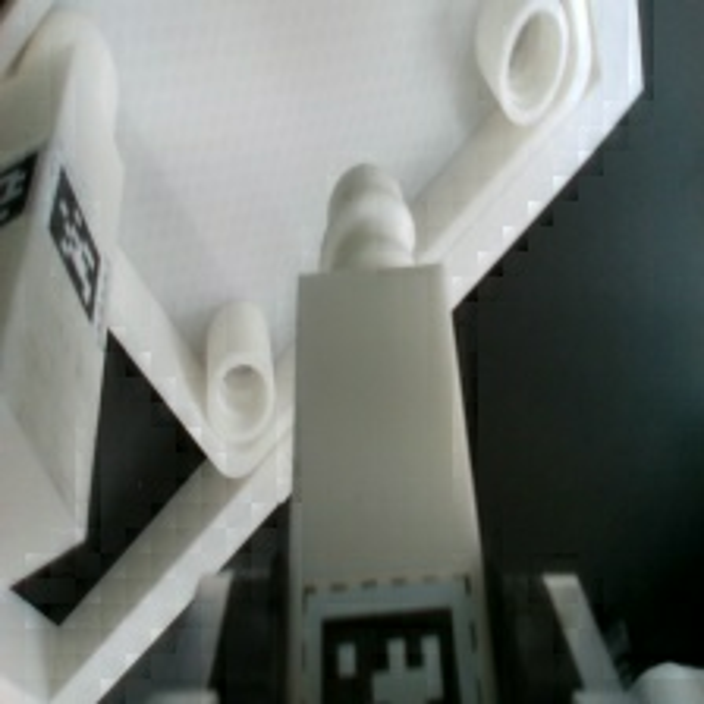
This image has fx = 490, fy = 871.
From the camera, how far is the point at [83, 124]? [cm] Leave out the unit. 16.4
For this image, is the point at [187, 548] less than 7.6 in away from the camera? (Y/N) N
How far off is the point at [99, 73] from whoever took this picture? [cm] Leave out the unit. 18.6
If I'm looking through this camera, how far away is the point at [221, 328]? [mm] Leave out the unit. 246
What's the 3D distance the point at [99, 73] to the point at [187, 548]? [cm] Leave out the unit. 14.4
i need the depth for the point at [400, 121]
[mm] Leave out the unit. 240
